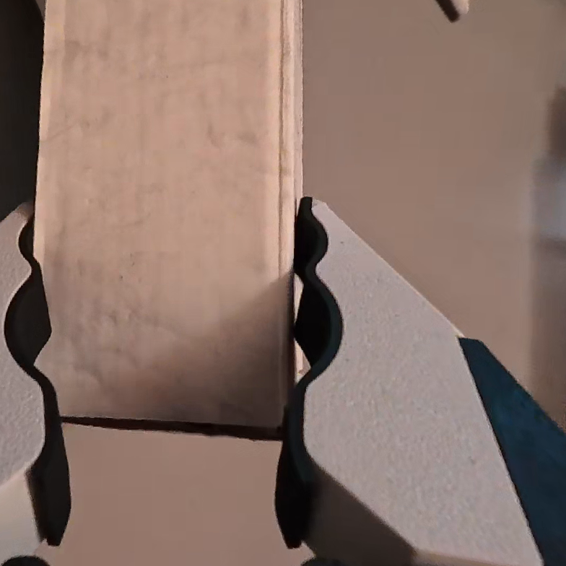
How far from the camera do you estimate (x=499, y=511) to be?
0.239 ft

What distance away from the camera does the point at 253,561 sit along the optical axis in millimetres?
241

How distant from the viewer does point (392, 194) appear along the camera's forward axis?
0.318 meters

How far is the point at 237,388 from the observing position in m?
0.110

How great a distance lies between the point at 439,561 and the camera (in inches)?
2.64

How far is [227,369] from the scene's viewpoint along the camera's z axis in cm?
11.0

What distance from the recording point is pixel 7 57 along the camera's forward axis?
0.177 m
